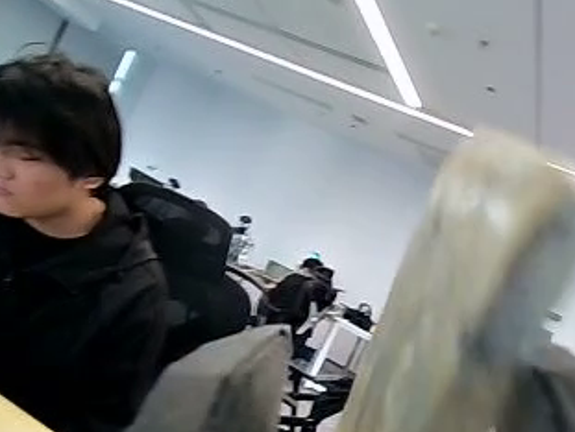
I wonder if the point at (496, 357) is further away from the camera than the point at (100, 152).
No.
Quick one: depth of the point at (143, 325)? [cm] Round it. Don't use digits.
Ninety-five centimetres.
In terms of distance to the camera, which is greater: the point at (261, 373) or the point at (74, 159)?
The point at (74, 159).
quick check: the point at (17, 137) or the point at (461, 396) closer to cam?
The point at (461, 396).
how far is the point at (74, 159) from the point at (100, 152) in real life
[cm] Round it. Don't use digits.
Four centimetres.
